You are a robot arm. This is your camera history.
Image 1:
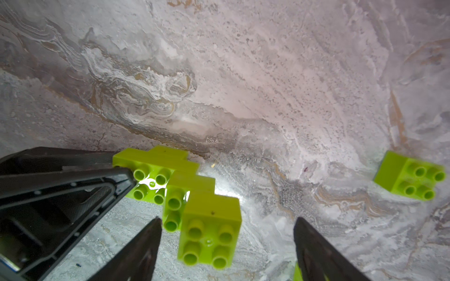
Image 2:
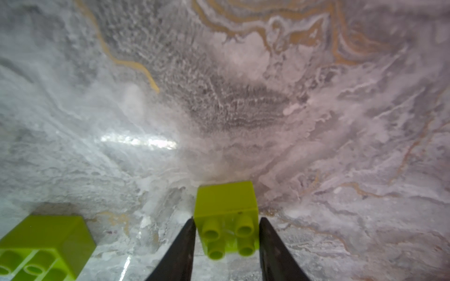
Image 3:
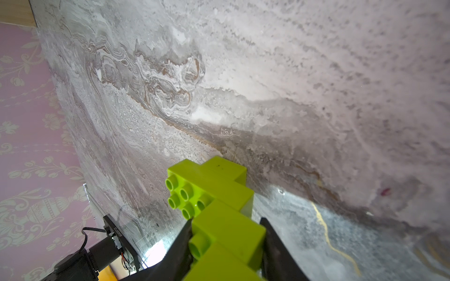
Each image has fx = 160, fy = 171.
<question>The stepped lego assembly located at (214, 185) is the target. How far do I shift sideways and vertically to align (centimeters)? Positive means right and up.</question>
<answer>(-0.8, +1.6)</answer>
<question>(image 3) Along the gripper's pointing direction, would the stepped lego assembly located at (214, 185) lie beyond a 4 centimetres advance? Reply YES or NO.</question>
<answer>NO.</answer>
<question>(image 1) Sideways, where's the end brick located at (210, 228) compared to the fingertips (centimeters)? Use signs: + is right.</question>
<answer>-0.8</answer>
